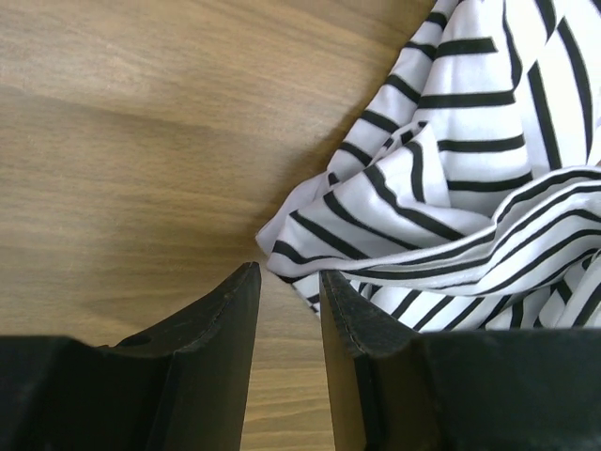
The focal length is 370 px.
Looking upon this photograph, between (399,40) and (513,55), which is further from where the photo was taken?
(399,40)

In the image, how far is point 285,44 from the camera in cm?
14.8

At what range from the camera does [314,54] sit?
153 millimetres

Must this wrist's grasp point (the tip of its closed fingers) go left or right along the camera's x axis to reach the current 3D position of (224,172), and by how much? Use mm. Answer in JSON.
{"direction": "left", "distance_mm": 27}

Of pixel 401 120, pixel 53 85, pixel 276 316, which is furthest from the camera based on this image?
pixel 276 316

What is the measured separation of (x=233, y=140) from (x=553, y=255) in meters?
0.158

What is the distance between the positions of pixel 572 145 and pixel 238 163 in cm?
15.6

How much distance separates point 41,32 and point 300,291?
0.138m

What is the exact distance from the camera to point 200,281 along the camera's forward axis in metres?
0.164

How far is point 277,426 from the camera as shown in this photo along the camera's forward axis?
0.200 meters

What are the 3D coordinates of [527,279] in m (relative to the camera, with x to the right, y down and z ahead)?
(0.107, 0.023, 0.173)

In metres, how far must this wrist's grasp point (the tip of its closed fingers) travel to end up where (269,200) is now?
0.034

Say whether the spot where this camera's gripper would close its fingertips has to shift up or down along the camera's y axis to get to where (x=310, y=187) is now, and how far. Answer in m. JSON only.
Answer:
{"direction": "up", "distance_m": 0.035}

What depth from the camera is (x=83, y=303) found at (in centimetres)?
15.0

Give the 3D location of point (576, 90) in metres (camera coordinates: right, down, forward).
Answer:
(0.124, -0.064, 0.165)

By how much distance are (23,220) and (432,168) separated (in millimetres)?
156

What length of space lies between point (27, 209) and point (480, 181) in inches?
6.99

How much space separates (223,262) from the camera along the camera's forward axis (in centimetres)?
16.5

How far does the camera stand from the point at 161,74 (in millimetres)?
137

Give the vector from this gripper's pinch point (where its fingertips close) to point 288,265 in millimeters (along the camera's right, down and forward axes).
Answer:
(0, -2, 7)

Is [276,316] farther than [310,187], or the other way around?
[276,316]

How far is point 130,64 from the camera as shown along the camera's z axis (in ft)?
0.435

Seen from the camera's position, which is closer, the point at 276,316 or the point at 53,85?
the point at 53,85

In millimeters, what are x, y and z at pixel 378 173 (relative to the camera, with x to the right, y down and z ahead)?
(27, -21, 133)

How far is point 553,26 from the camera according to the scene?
0.485 ft

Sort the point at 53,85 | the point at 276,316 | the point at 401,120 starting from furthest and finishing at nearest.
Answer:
1. the point at 276,316
2. the point at 401,120
3. the point at 53,85

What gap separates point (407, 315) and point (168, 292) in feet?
0.378
